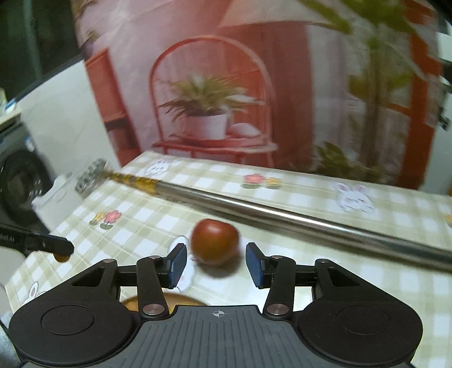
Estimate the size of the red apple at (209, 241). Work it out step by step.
Physical span ≈ 6.4 cm
Edges: (189, 241), (239, 242)
Apparent span = √((239 − 189)² + (242 − 241)²) = 50 px
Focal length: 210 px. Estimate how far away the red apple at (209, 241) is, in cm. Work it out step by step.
Distance from the camera = focal length × physical span / apparent span = 210 × 6.4 / 50 = 26.9 cm
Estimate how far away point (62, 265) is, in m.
0.312
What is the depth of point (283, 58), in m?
0.425
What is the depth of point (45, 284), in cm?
27.8
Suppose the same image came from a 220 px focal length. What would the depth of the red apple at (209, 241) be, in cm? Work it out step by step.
Distance from the camera = focal length × physical span / apparent span = 220 × 6.4 / 50 = 28.2 cm
